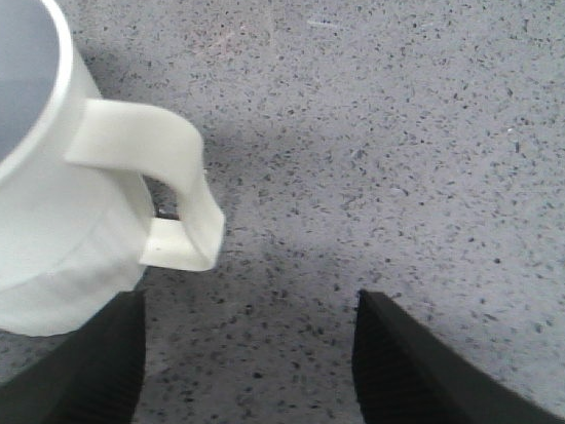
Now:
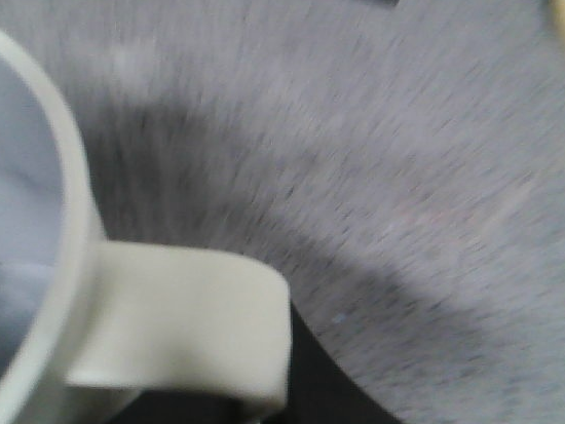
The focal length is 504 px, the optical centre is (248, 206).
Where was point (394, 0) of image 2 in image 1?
out of view
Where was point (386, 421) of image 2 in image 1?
on the gripper
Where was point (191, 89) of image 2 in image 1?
out of view
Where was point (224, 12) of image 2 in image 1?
out of view
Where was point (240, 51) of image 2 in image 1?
out of view
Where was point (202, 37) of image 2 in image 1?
out of view
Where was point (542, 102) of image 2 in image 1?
out of view
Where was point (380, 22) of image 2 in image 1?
out of view
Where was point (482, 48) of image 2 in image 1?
out of view
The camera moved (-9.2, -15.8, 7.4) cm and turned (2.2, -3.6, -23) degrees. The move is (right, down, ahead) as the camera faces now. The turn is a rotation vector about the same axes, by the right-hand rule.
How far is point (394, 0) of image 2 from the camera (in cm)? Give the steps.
Same point in image 1: out of view, so can't triangulate
Depth by eye: about 27.8 cm
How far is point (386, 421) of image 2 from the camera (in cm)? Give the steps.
Same point in image 1: it moves with the camera, so can't triangulate
Depth by eye: about 6.7 cm
